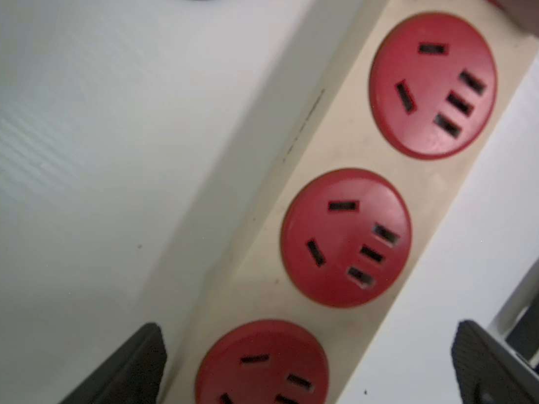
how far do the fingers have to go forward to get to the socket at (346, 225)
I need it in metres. 0.006 m along the approach axis.
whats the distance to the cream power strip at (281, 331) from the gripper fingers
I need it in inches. 0.5 in, roughly.
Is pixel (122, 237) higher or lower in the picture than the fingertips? In the picture, pixel (122, 237) appears higher than the fingertips.
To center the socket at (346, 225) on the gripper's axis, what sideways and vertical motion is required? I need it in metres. The gripper should go 0.009 m to the right and 0.034 m up.
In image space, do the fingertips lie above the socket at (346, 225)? No.
